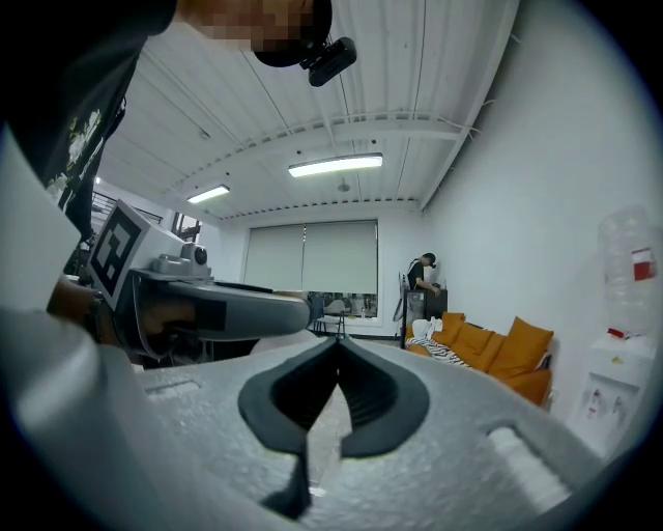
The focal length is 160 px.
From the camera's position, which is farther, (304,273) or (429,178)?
(304,273)

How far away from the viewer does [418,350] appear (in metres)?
1.737

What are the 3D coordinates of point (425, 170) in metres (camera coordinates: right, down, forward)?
(1.605, -1.604, 2.227)

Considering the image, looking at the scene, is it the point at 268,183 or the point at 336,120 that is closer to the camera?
the point at 336,120

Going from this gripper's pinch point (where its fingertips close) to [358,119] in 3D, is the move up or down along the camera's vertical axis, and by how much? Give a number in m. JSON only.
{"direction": "up", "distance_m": 1.803}

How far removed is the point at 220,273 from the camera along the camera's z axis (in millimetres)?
4387

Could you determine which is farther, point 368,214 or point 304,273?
point 304,273

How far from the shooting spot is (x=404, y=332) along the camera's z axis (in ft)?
7.617

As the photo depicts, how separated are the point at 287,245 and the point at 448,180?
3889 millimetres

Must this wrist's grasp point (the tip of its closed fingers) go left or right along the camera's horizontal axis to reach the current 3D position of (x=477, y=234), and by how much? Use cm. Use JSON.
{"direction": "right", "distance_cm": 181.4}

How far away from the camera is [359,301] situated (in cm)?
362.3

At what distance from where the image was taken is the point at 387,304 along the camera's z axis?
3.261 meters

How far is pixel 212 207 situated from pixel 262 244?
1.857 m

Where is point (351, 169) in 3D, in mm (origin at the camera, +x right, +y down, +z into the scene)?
(339, -1638, 2469)

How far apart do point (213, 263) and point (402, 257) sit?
5.660 meters

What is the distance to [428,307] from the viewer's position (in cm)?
236.6

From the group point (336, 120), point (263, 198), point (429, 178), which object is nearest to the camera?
point (336, 120)

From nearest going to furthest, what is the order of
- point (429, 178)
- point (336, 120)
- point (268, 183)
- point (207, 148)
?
point (336, 120) → point (207, 148) → point (429, 178) → point (268, 183)

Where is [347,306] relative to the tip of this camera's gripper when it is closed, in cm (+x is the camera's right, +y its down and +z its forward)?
(37.8, 98.6, 357.7)

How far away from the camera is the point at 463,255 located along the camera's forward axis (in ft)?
6.057

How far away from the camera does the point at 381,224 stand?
137.11 inches

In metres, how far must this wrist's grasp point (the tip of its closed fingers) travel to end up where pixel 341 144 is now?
2.522

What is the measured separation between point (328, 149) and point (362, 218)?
1866mm

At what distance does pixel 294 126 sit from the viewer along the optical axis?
159.2cm

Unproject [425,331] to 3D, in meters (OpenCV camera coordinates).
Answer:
(1.431, 1.044, 2.085)

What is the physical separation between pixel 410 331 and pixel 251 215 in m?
4.965

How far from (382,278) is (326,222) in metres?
1.978
